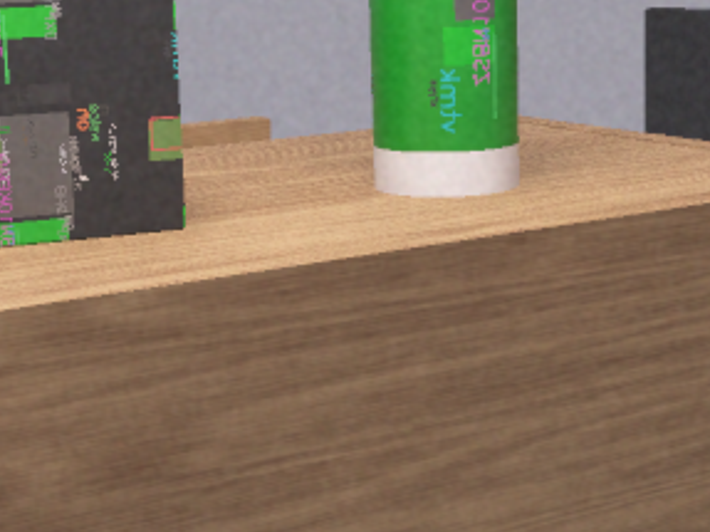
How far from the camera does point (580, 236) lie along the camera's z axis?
53.1 centimetres

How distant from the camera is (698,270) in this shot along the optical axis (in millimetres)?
559

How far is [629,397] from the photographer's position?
0.552 metres

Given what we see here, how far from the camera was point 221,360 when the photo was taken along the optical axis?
471mm
